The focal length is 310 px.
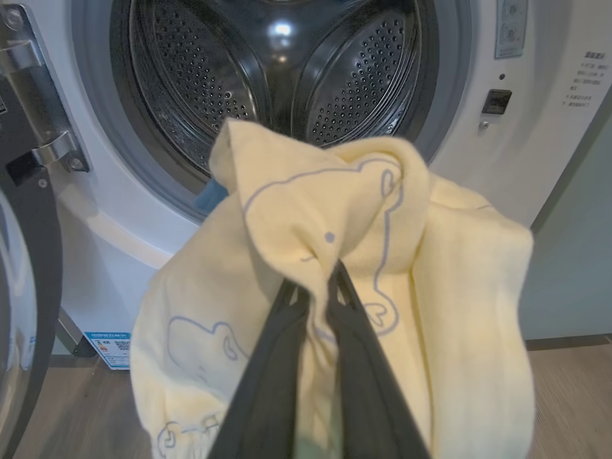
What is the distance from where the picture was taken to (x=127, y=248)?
35.8 cm

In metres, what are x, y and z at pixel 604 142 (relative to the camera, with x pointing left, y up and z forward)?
(-0.290, 0.085, 0.278)

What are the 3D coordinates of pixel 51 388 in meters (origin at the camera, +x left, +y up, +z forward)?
(0.454, -0.285, 0.560)

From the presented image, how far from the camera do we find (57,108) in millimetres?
262

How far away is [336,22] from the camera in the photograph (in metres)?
0.525

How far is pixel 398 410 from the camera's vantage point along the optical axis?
0.055m

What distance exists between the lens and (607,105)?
0.254 metres

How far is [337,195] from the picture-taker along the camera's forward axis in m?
0.085

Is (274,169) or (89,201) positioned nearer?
(274,169)

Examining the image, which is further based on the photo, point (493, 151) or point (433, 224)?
point (493, 151)

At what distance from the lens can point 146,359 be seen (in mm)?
134

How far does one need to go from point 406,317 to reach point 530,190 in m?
0.312

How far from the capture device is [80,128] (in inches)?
10.94

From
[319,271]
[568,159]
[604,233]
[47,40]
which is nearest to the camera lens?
[319,271]

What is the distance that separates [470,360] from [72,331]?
22.80 inches

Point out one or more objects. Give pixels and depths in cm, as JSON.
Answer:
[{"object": "cream garment", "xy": [359, 210], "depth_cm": 8.6}]

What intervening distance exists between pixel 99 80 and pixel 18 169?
9.3 centimetres

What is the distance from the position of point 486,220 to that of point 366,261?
0.037m
